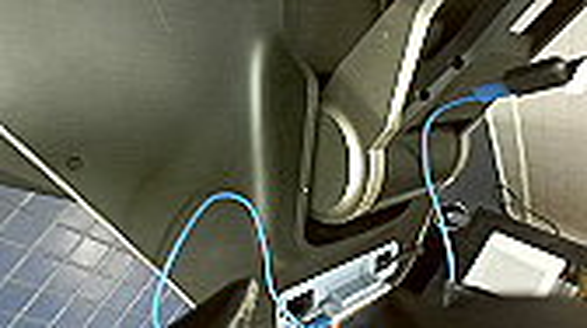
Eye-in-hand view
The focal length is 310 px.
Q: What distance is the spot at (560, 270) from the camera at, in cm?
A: 95.5cm.
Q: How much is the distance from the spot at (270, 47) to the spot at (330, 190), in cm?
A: 13.8cm.
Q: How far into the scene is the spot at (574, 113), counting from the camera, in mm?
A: 1085mm.
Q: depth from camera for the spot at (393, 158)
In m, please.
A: 0.274m.
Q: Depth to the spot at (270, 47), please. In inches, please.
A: 10.9in.
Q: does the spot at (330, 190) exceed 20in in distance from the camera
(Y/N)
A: N.
